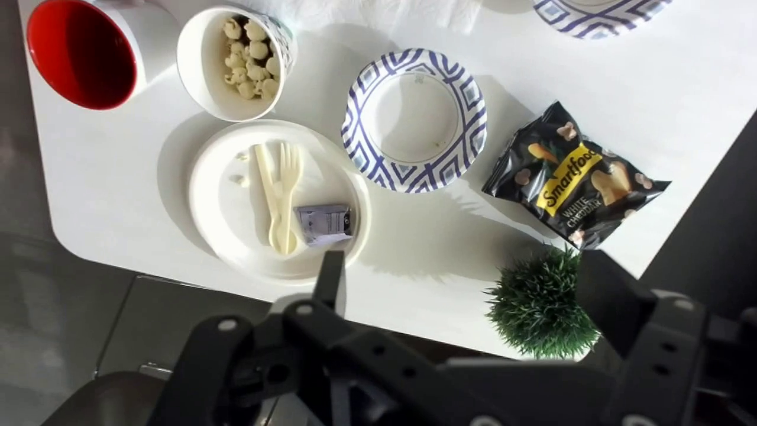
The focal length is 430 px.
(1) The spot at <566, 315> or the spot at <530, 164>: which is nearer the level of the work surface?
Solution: spot at <530, 164>
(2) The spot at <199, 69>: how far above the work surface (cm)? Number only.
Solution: 9.4
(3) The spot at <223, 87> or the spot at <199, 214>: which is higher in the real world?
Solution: spot at <223, 87>
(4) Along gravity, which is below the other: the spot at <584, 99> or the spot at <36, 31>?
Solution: spot at <584, 99>
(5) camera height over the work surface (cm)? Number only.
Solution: 47.0
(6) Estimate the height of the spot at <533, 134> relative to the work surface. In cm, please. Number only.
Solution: 1.7
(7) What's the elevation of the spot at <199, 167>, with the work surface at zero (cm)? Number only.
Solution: 1.8
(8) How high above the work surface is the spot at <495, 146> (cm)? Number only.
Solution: 0.0
